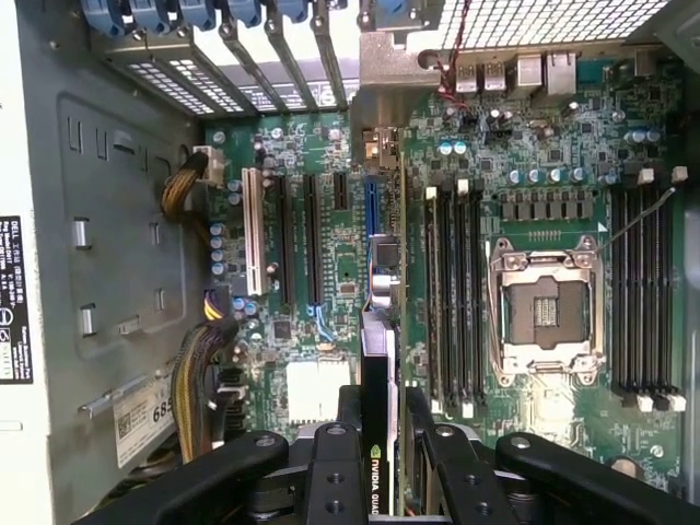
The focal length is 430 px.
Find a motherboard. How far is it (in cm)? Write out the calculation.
Position in the image: (543, 323)
Endpoints: (211, 269), (676, 274)
Apparent size = √((676 - 211)² + (274 - 269)²) = 465 px
Real size ≈ 31.3 cm
Distance from the camera = focal length · real size / apparent size = 430 · 31.3 / 465 = 28.9 cm
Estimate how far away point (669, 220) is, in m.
0.28
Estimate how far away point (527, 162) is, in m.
0.29
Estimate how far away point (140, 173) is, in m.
0.24
